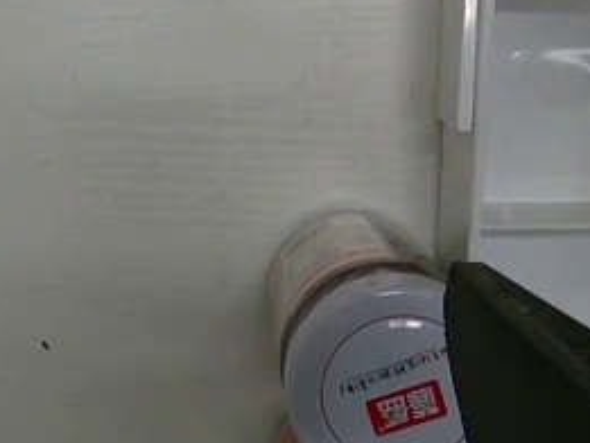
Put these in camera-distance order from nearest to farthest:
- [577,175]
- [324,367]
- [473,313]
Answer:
[473,313] → [324,367] → [577,175]

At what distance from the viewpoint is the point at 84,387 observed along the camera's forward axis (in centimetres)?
33.8

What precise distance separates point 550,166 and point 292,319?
0.123 metres

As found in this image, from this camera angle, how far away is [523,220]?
329 millimetres

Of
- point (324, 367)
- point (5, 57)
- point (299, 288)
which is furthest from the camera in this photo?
point (5, 57)

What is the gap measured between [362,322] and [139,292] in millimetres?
118

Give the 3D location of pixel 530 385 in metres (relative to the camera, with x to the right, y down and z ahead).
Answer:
(0.028, 0.020, 0.111)

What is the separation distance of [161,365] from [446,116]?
0.462ft

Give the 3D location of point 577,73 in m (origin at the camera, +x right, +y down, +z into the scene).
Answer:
(0.100, -0.053, 0.321)

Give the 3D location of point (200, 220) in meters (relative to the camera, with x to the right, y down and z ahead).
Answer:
(-0.035, -0.001, 0.327)

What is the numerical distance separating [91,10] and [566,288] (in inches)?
7.95

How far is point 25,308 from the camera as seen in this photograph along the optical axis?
329mm

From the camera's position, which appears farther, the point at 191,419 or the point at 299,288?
the point at 191,419

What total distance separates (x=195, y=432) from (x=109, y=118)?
0.126 meters

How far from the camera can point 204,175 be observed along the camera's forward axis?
0.324 m

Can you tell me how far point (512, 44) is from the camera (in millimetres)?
316

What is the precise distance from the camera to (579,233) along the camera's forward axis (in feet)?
1.101

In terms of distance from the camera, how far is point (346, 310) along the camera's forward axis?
24.2cm

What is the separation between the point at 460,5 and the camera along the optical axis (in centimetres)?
28.2

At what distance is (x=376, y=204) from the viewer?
0.332 meters

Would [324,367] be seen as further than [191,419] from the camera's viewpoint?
No

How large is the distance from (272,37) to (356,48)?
3.0cm

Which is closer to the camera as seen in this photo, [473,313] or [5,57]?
[473,313]
